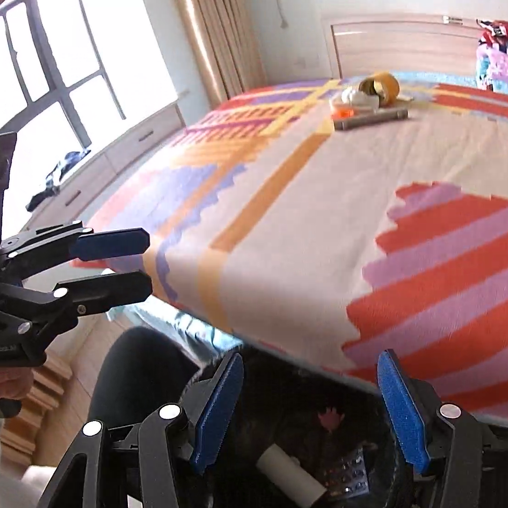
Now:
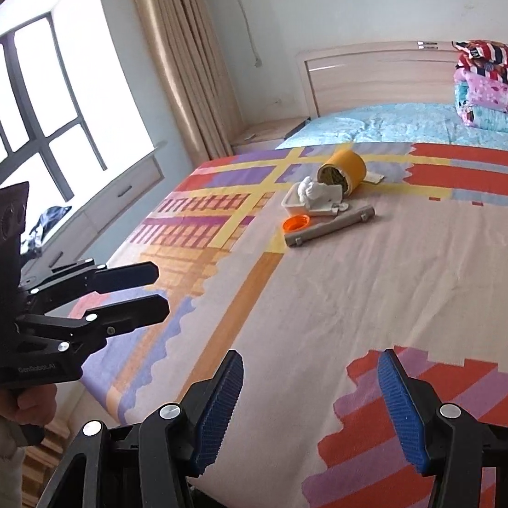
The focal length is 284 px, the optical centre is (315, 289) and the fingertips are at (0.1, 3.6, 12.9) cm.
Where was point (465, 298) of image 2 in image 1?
[486, 164]
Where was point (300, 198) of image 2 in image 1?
[343, 101]
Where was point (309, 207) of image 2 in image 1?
[352, 106]
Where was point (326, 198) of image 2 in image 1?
[365, 104]
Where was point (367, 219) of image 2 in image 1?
[402, 117]
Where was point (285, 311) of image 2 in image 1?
[337, 163]
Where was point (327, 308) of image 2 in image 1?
[374, 160]
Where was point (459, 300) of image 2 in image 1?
[481, 164]
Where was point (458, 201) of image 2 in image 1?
[476, 116]
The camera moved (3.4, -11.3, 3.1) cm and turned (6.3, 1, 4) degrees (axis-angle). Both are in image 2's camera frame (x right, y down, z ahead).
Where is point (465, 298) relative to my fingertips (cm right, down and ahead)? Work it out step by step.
In image 1: (486, 164)
Lens distortion: too large to triangulate
Estimated depth ~ 19.9 cm
Right of the camera ~ 11.8 cm
Down from the camera ~ 0.8 cm
Offset = (right, down, depth) - fingertips = (11.8, 0.8, 19.9) - (0.1, 3.6, 12.9) = (11.7, -2.8, 7.0) cm
Between the fingers? no
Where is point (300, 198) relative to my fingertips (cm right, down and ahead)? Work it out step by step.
In image 1: (343, 101)
Lens distortion: too large to triangulate
Estimated depth ~ 31.1 cm
Right of the camera ~ -1.7 cm
Down from the camera ~ -10.3 cm
Offset = (right, down, depth) - fingertips = (-1.7, -10.3, 31.1) - (0.1, 3.6, 12.9) = (-1.8, -13.9, 18.2) cm
Between the fingers? no
